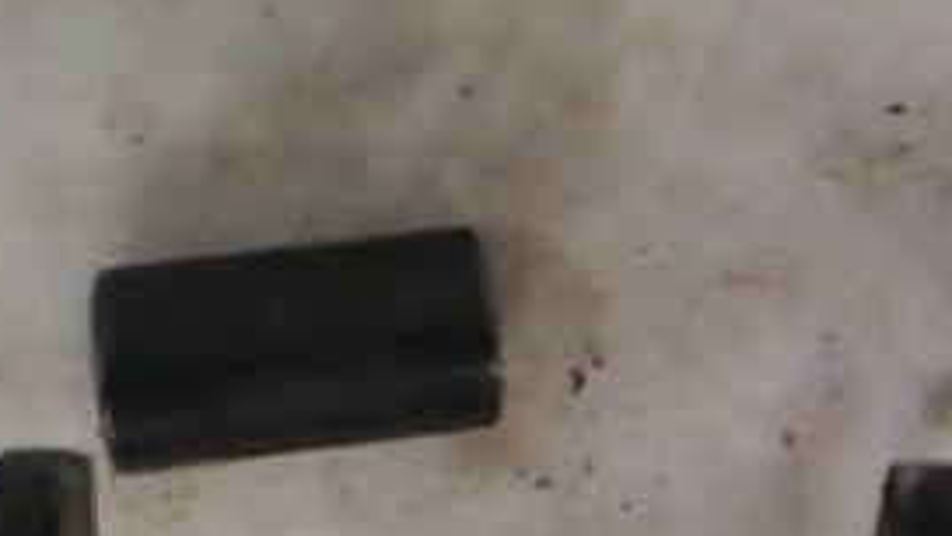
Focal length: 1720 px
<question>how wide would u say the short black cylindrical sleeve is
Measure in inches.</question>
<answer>Best guess: 0.7 inches.</answer>
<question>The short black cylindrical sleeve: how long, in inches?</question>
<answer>Around 1.3 inches long.</answer>
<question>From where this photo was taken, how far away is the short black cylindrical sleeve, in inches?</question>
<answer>Around 5.7 inches.</answer>
